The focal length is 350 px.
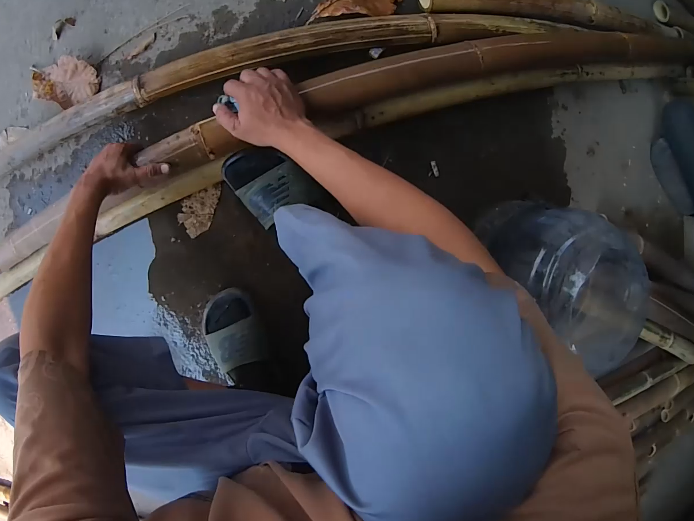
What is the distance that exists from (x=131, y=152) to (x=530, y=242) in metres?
0.62

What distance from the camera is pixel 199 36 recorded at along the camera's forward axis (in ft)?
1.80

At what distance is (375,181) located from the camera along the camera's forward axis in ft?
1.27

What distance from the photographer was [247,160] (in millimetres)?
537

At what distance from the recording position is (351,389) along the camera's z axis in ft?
0.44

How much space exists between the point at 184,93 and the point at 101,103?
16.2 cm

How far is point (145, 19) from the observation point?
1.707 ft

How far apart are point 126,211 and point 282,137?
1.084ft

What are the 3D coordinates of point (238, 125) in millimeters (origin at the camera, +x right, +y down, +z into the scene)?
(-145, -189, 447)

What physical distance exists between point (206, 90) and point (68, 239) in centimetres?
38.6

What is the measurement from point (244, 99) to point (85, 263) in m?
0.30

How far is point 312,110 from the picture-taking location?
0.51 m

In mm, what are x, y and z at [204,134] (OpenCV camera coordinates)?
(-213, -196, 485)

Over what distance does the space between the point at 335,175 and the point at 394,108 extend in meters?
0.25

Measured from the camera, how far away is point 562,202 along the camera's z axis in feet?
2.43

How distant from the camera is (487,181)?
0.69 meters

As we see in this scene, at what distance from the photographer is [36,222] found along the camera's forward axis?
0.49 meters

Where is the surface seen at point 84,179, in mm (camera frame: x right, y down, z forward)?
(-391, -129, 414)
